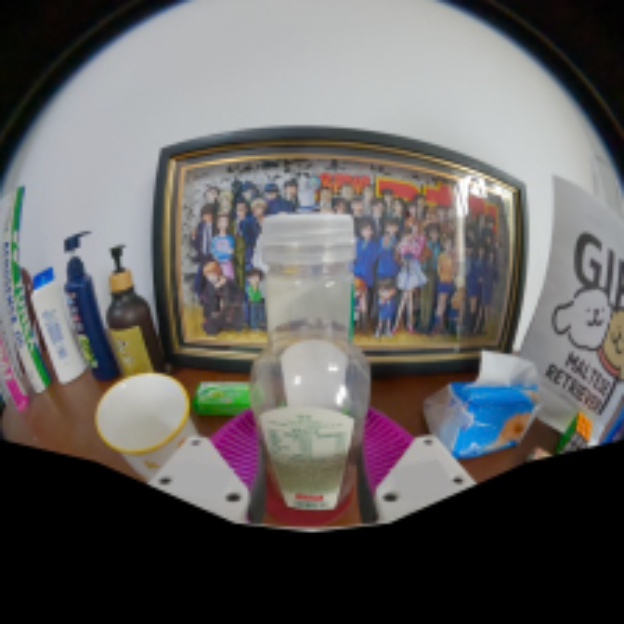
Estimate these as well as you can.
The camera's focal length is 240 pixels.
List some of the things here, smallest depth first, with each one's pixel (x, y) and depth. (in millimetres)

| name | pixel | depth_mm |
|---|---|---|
| white yellow cup | [146, 416] | 181 |
| blue tissue pack | [486, 419] | 191 |
| brown pump bottle | [129, 321] | 245 |
| green packet | [210, 396] | 268 |
| framed anime picture | [438, 232] | 300 |

